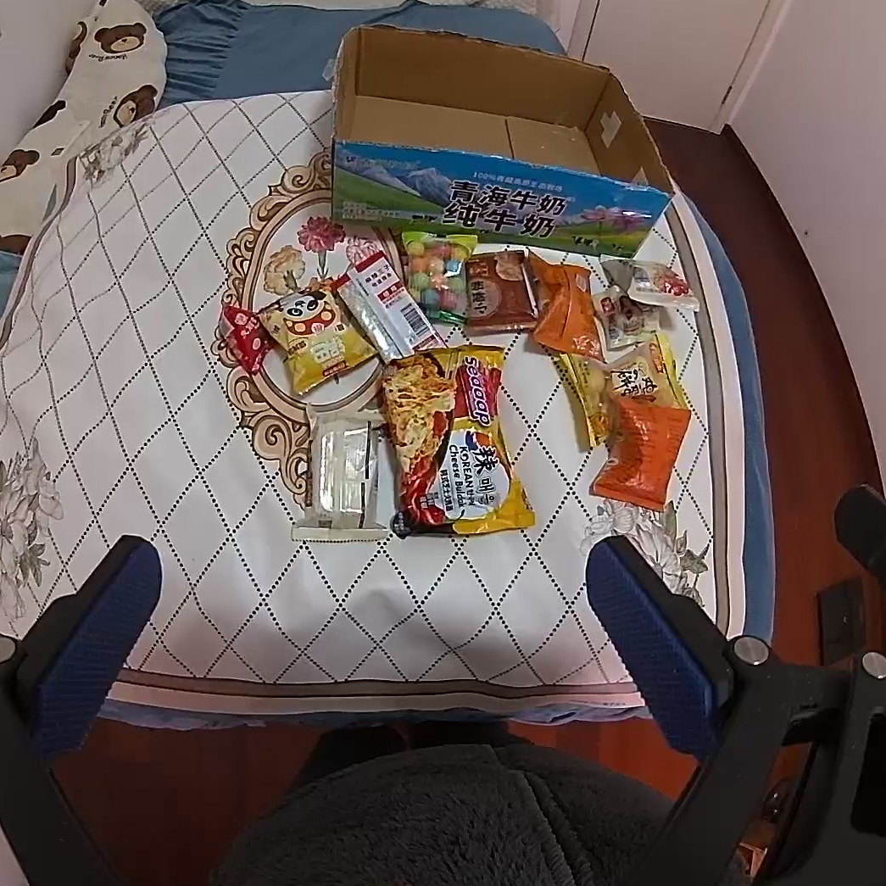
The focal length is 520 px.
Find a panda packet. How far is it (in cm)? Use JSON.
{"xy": [317, 337], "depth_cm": 46.4}
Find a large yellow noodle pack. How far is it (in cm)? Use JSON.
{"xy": [457, 443], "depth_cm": 44.6}
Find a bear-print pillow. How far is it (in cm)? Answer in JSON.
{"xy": [88, 91], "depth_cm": 105.9}
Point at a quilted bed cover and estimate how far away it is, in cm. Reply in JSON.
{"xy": [164, 286], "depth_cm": 49.3}
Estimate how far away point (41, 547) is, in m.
0.42
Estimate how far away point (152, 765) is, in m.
0.92
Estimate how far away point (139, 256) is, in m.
0.51
